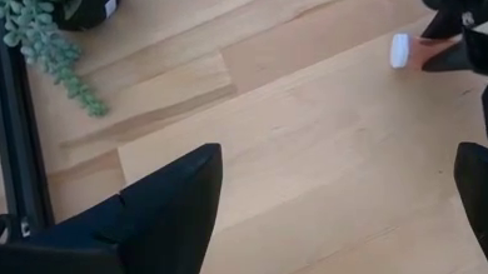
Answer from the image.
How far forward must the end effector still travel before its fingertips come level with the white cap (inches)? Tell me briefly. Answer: Roughly 9.3 inches.
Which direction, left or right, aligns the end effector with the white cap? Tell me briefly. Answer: Right for the white cap.
